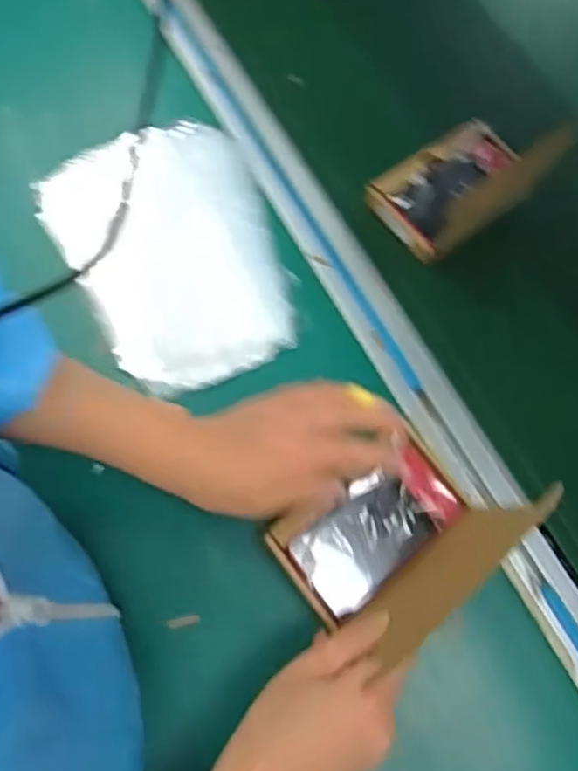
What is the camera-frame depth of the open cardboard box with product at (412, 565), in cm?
44.2
